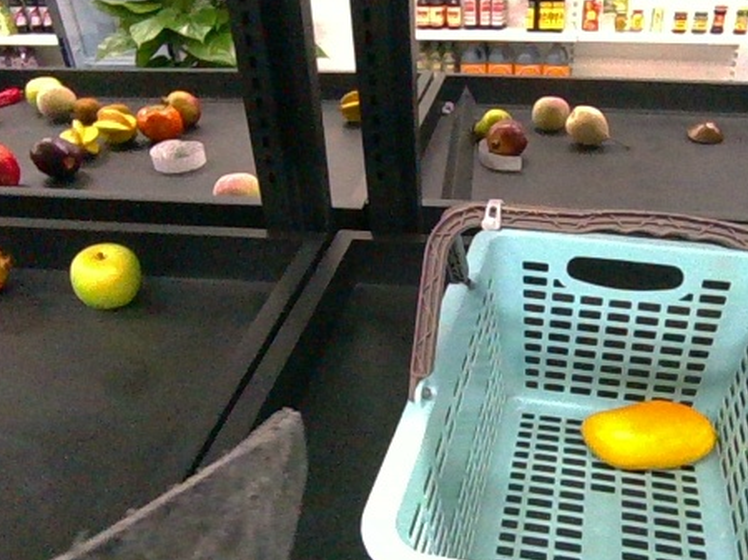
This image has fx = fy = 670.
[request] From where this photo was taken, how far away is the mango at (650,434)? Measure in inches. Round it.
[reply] 24 in
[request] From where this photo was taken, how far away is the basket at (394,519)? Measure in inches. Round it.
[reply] 14 in
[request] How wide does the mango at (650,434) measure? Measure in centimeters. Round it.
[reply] 6 cm
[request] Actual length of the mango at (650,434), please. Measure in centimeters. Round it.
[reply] 12 cm
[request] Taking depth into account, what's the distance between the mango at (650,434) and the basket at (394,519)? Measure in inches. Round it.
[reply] 13 in
